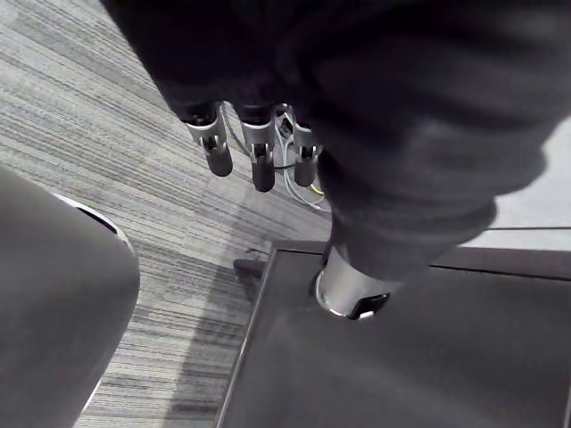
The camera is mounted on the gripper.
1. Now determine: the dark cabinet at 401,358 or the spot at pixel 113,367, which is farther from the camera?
The spot at pixel 113,367.
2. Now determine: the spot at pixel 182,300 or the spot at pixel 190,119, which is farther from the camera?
The spot at pixel 182,300.
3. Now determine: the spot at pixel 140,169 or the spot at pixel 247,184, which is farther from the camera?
The spot at pixel 247,184.
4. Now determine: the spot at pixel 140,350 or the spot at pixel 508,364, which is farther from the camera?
The spot at pixel 140,350.
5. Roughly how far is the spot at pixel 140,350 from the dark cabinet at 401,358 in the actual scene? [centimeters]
49.7 centimeters.
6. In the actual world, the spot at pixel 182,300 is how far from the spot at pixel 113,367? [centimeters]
15.5 centimeters.
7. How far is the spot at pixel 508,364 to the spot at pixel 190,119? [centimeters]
20.0 centimeters.
